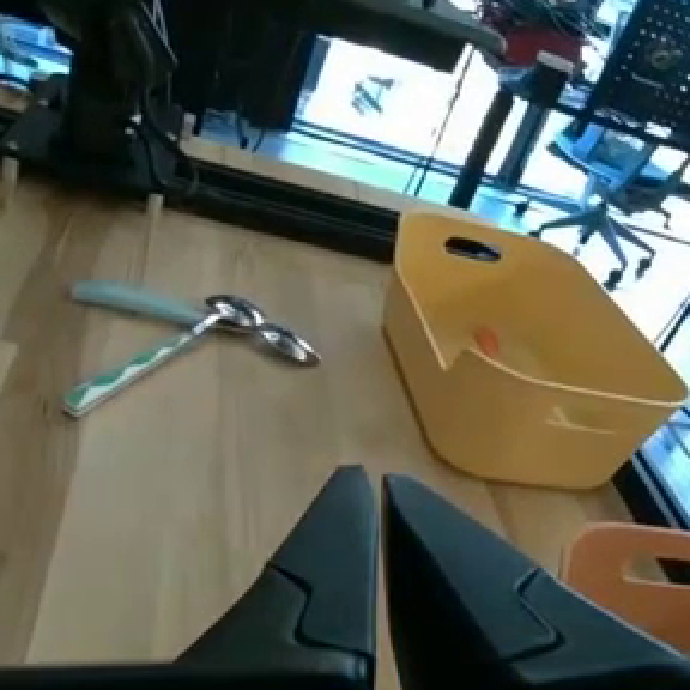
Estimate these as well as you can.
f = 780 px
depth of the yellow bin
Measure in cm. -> 39.6
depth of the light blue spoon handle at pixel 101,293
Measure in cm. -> 47.5
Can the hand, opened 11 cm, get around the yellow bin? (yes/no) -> no
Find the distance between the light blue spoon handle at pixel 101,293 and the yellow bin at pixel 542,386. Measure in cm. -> 26.5
